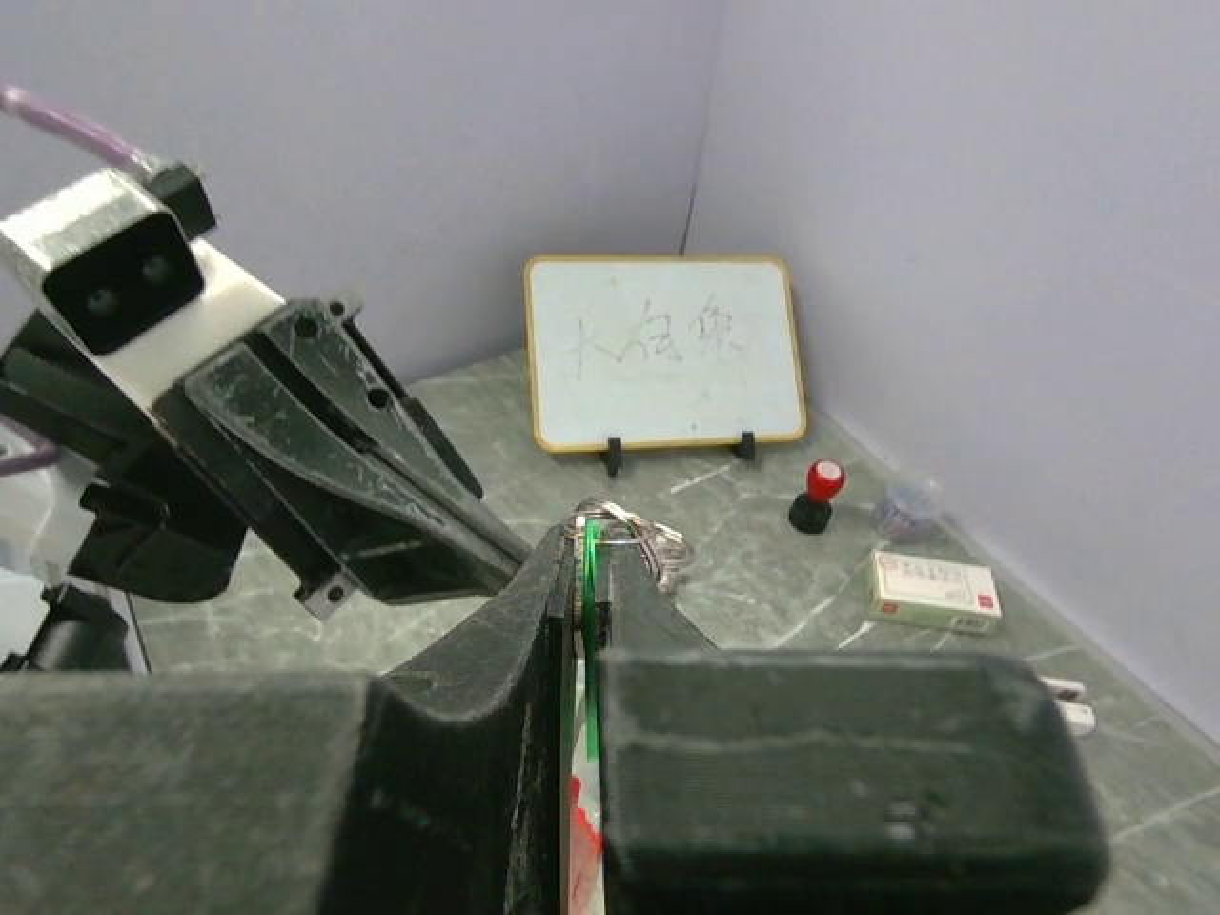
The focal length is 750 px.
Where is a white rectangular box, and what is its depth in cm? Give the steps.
Pixel: (912, 589)
Opposite edges: (870, 583), (998, 603)
Apparent size = sqrt((998 - 870)^2 + (603 - 583)^2) = 130 px
Physical size ≈ 11.7 cm
Depth = focal length * physical size / apparent size = 750 * 11.7 / 130 = 67.5 cm
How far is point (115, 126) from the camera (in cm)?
55.6
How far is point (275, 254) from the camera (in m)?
0.690
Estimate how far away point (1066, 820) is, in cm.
3.5
